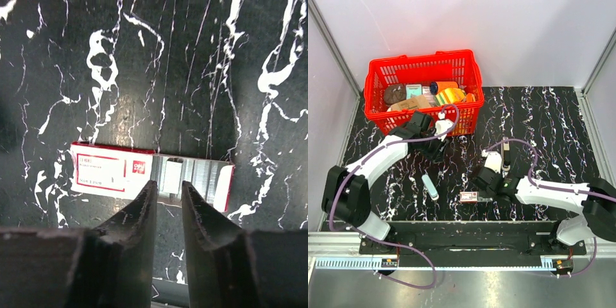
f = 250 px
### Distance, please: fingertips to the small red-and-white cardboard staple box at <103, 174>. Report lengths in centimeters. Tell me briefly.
About 7.4 cm straight-line.

